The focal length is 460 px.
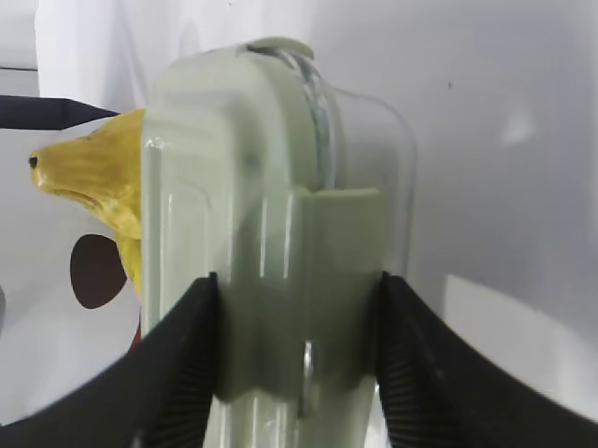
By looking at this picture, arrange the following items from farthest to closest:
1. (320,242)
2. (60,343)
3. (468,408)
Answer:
1. (60,343)
2. (320,242)
3. (468,408)

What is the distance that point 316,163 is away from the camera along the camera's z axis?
0.103 meters

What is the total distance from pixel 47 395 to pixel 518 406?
0.349 meters

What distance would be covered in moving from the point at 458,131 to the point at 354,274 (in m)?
0.058

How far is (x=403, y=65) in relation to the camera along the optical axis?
0.492 feet

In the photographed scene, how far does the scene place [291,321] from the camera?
10.2 centimetres

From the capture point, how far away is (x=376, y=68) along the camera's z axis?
0.160 meters

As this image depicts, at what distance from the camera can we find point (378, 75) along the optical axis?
159mm

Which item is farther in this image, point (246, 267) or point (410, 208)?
point (410, 208)

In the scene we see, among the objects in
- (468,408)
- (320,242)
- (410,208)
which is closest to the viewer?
(468,408)

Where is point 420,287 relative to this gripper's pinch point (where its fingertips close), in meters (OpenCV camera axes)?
(0.041, 0.001, 0.030)

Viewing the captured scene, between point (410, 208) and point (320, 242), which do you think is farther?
point (410, 208)

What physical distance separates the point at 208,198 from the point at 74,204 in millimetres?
245

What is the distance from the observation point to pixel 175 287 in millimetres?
149

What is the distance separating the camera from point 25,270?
307 millimetres

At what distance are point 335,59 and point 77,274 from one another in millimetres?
253

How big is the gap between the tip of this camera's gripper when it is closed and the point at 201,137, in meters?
0.051

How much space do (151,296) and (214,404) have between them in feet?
0.200

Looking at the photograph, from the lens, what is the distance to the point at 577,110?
0.109m

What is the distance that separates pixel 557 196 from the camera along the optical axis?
114mm

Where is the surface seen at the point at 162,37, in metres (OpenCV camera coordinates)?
(-0.096, -0.117, 0.319)

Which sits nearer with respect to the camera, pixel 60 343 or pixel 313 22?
pixel 313 22

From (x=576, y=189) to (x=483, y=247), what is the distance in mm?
30

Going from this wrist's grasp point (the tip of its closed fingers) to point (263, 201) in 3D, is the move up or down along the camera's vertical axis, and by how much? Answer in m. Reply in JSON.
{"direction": "up", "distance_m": 0.027}

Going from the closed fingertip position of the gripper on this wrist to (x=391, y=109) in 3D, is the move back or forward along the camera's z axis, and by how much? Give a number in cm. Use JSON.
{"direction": "forward", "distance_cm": 3.4}

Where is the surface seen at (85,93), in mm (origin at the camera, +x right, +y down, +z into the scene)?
(-243, -128, 522)

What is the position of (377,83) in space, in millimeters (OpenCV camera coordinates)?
(26, -43, 160)
